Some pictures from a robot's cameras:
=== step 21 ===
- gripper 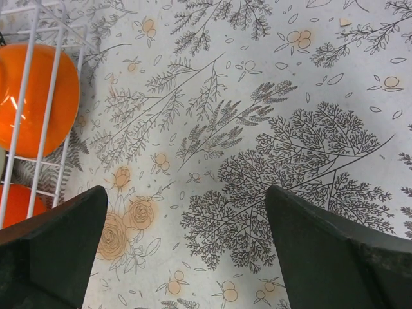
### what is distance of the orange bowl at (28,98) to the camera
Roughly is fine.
Close to 22 centimeters.

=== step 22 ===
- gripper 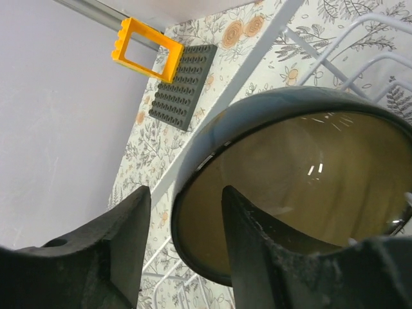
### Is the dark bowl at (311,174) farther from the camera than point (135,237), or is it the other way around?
Looks like the dark bowl at (311,174).

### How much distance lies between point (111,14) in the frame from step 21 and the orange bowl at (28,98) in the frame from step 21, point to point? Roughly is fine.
~13 centimeters

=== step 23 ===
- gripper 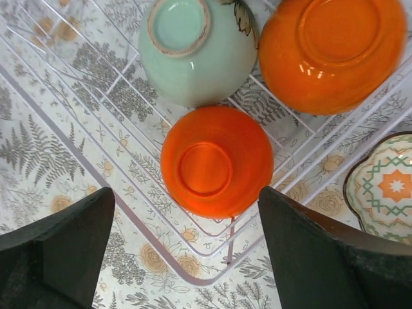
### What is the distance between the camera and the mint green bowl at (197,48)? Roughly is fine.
22 centimeters or so.

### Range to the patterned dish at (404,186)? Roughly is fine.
27 centimeters from the camera.

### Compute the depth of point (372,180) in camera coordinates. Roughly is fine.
I'd estimate 27 centimeters.

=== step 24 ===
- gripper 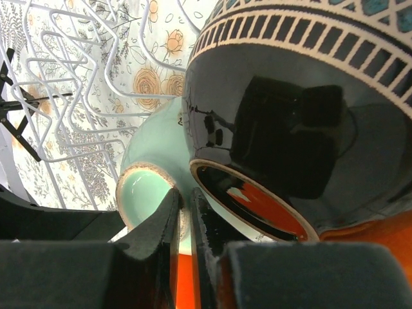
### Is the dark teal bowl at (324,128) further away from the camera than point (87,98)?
no

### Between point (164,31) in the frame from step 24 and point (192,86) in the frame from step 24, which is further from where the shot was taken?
Point (164,31) in the frame from step 24 is more distant.

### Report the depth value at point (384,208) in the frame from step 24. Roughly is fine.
8 centimeters or so.

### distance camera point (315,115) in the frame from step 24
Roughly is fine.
7 centimeters from the camera.

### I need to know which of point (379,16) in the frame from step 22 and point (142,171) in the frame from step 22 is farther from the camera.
Point (142,171) in the frame from step 22, I'd say.

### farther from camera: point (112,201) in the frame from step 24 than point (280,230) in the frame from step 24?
yes

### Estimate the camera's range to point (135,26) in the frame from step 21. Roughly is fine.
27 centimeters from the camera.

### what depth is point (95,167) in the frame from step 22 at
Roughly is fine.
Estimated at 60 centimeters.

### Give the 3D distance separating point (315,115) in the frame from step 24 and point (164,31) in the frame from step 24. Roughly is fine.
20 centimeters

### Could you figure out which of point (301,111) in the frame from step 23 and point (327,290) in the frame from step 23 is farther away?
Point (301,111) in the frame from step 23 lies farther out.

